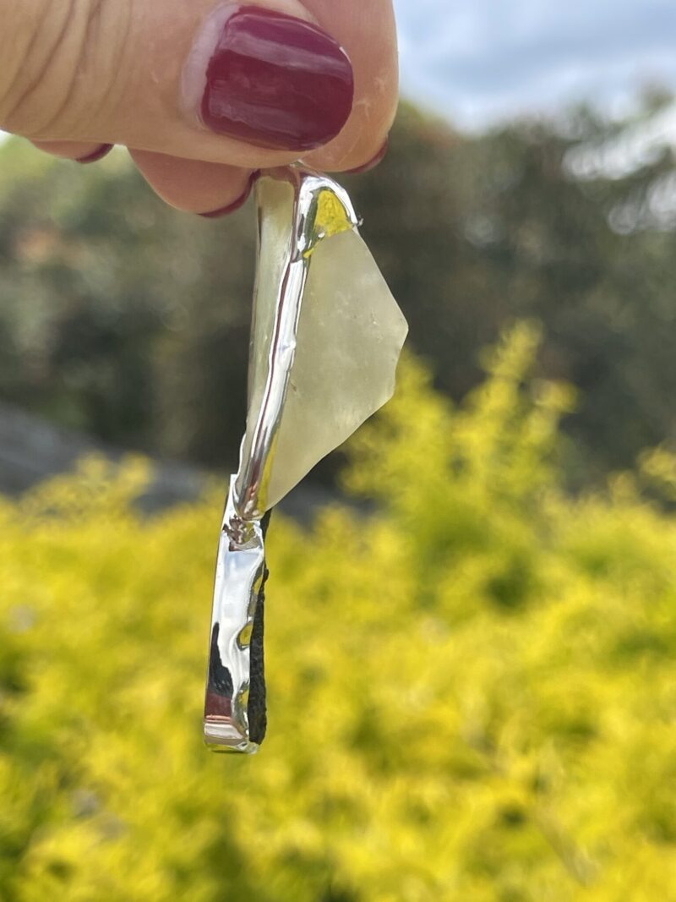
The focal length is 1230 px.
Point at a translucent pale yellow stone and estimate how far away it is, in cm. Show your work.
Location: (325, 345)
Edges: (274, 504), (291, 190)
Size in pixels = sqrt((291 - 274)^2 + (504 - 190)^2) = 314 px
Real size ≈ 3.0 cm
Distance from the camera = focal length * real size / size in pixels = 1230 * 3.0 / 314 = 11.8 cm
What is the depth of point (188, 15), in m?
0.12
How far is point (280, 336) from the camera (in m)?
0.11
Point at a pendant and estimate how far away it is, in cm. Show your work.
Location: (294, 409)
Edges: (221, 748), (339, 188)
Size in pixels = sqrt((339 - 221)^2 + (748 - 188)^2) = 572 px
Real size ≈ 5.4 cm
Distance from the camera = focal length * real size / size in pixels = 1230 * 5.4 / 572 = 11.6 cm
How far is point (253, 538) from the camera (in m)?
0.11
